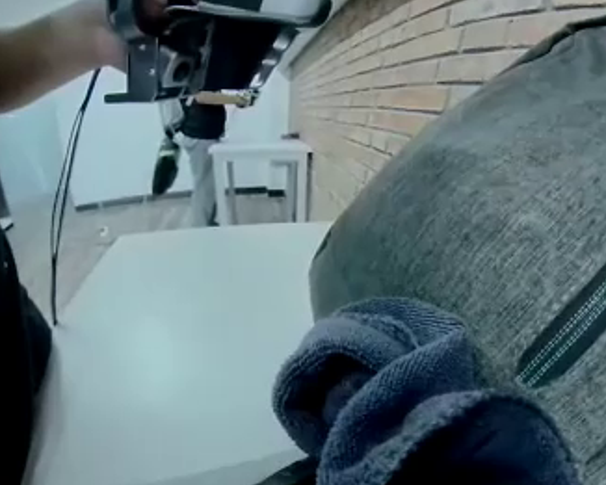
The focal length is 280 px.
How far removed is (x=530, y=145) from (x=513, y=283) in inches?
3.20

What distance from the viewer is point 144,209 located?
3.350 metres

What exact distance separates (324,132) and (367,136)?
61.4 centimetres

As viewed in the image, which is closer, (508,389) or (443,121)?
(508,389)

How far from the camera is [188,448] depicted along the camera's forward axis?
0.551 feet

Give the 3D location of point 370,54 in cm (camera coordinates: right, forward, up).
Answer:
(19.1, 85.3, 61.8)

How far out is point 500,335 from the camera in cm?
7.2

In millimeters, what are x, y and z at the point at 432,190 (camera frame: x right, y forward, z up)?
(65, 137, 29)

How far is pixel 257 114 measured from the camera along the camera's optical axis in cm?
316.3

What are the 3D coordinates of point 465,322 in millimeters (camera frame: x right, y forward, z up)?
(57, 86, -27)

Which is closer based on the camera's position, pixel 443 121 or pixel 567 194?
pixel 567 194

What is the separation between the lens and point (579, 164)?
0.080 metres

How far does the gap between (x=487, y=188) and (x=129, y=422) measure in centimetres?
28.7

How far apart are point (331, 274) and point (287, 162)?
1.714 meters

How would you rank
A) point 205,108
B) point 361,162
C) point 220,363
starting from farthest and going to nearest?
point 205,108 → point 361,162 → point 220,363

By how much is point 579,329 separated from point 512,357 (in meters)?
0.022

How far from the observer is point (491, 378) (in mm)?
69

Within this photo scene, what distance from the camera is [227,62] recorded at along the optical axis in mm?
222

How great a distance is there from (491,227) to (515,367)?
53 mm

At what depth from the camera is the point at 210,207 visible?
209.3cm

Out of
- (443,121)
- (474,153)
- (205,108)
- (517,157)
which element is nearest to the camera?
(517,157)

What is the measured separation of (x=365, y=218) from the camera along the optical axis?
0.185 metres

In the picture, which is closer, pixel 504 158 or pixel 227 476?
pixel 504 158
